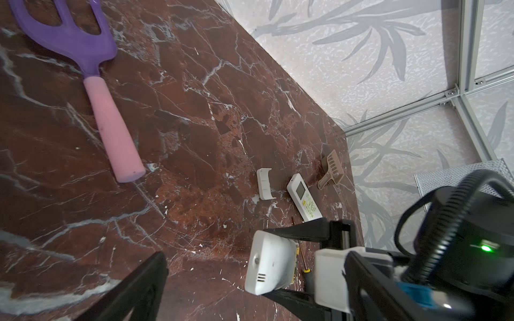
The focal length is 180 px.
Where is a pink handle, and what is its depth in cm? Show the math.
Location: (120, 148)
Edges: (93, 76), (133, 180)
Size in pixels = √((133 − 93)² + (180 − 76)²) = 111 px
Physical size ≈ 10.4 cm
Depth = focal length × physical size / size in pixels = 180 × 10.4 / 111 = 16.9 cm
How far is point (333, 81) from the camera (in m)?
0.617
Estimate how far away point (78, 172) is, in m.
0.167
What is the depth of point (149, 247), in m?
0.192
